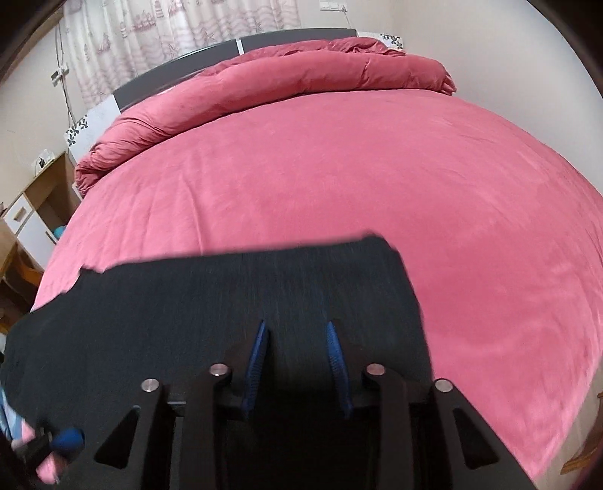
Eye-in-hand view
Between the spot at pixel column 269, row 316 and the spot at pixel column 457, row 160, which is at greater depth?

The spot at pixel column 457, row 160.

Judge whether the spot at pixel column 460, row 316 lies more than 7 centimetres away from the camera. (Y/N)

Y.

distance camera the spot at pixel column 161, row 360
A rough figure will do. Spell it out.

Thirteen centimetres.

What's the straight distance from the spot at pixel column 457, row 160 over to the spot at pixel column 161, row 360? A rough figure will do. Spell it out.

Forty-six centimetres.

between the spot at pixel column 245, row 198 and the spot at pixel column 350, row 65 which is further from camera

The spot at pixel column 350, row 65.

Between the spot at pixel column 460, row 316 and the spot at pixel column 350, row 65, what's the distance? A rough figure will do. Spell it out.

Ninety-six centimetres.

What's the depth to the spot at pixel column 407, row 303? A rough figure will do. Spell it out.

Thirteen centimetres.

